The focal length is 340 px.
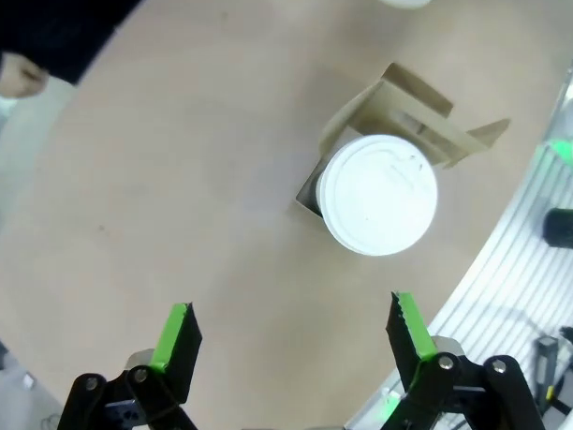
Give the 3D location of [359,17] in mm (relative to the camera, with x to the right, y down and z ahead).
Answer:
(100, -273, 407)

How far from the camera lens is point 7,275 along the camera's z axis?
415mm

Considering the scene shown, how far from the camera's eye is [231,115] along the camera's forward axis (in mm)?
411

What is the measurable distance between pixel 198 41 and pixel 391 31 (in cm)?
26.6

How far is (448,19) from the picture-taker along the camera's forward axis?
15.93 inches

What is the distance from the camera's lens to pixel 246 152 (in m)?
0.412

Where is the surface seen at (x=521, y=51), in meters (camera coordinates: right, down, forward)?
(0.373, -0.262, 0.404)

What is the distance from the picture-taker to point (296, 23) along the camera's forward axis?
408 mm

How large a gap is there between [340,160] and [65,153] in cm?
40.3

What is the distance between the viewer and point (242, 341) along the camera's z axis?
1.358 ft

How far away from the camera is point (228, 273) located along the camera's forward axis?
41.3 cm

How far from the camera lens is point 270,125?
1.348ft

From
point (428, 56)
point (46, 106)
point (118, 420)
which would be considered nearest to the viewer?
point (118, 420)

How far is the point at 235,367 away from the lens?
0.414m

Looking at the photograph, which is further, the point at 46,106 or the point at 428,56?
the point at 46,106

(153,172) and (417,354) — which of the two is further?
(153,172)

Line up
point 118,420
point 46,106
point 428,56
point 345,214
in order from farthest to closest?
point 46,106 > point 428,56 > point 345,214 > point 118,420

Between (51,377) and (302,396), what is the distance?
0.411 meters

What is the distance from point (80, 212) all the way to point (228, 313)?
0.249 meters

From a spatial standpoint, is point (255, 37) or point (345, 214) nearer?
point (345, 214)

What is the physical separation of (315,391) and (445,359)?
37.5 centimetres

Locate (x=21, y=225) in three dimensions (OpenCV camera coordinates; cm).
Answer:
(-41.4, 1.5, 41.5)

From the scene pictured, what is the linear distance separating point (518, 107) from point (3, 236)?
83.1cm
